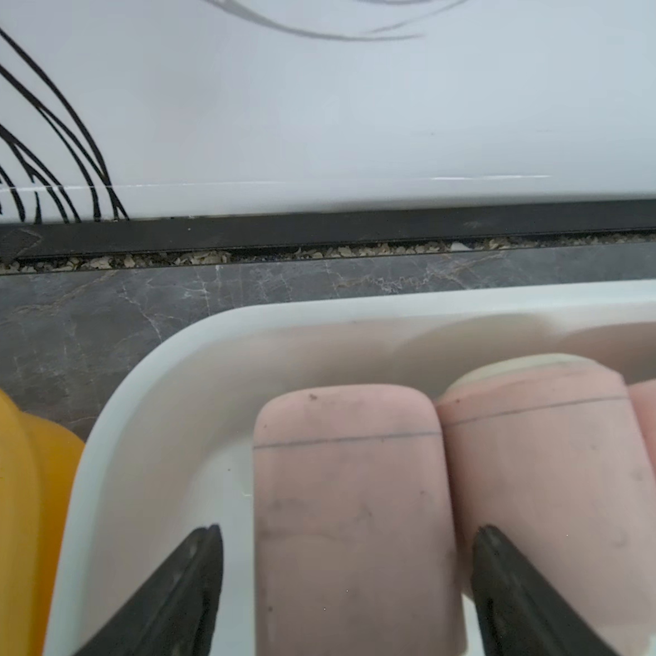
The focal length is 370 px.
You're looking through the wrist camera. How would you move to aim straight at the end pink sharpener @ <348, 463>? [cm] Answer in JSON. Positive means left and up.
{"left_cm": 0.0, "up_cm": 1.7}
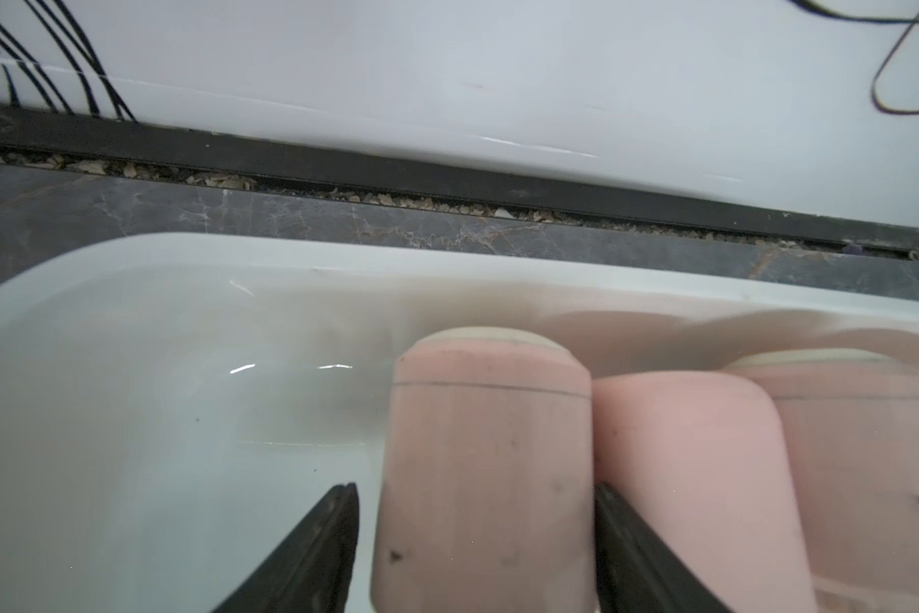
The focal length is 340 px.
You're looking through the wrist camera. How would you move to aim straight at the pink sharpener @ <485, 450>? [cm] Answer in JSON. Use signs: + is left and up.
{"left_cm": -0.3, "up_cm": 3.0}
